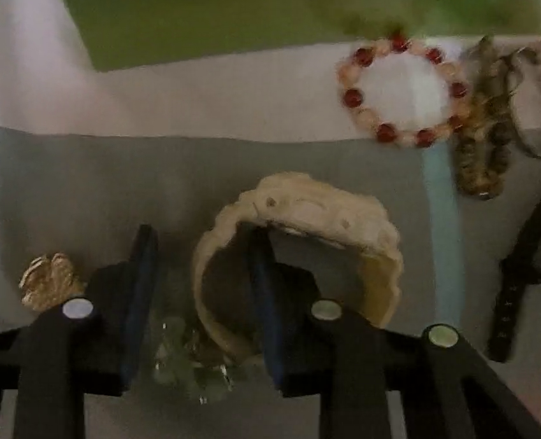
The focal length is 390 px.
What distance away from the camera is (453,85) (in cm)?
16.1

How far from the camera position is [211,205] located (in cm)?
13.3

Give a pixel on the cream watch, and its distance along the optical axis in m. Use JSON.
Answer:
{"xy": [302, 222], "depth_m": 0.109}

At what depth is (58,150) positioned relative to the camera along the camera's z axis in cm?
12.2

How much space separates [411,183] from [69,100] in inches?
5.36

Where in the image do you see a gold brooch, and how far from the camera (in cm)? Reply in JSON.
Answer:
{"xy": [49, 279], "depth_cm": 11.3}

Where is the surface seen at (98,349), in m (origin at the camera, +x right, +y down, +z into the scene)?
(-0.033, 0.028, 0.071)

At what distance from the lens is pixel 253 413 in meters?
0.13

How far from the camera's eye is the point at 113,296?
85 mm

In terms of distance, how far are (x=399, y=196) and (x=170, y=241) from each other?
8.8 cm

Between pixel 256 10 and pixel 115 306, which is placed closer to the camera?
pixel 115 306

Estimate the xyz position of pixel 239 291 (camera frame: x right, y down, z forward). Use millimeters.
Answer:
(-10, 24, 130)

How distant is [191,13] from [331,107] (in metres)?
0.07

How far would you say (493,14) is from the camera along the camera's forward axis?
146mm

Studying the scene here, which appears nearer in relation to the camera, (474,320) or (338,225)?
(338,225)

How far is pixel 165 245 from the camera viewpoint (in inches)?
5.08

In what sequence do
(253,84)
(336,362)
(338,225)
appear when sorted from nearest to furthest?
1. (336,362)
2. (338,225)
3. (253,84)

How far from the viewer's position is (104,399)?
0.12 metres
